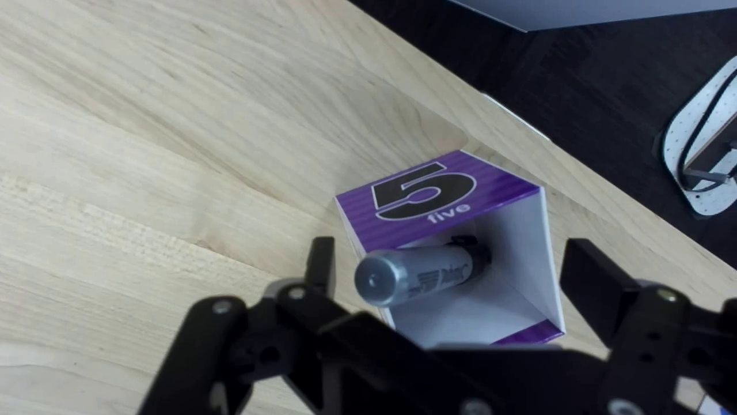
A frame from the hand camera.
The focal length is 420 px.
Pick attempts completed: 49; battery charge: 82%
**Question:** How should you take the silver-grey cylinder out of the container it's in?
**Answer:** Grip its protruding end gently and pull it out along its length without knocking the container's sides.

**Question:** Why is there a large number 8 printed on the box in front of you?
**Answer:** The printed number is 5, not 8.

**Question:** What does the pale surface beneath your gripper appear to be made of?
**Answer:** Light-coloured wood

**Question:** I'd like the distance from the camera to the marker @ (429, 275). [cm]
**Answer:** 16.5 centimetres

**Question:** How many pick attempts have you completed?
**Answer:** 49 pick attempts

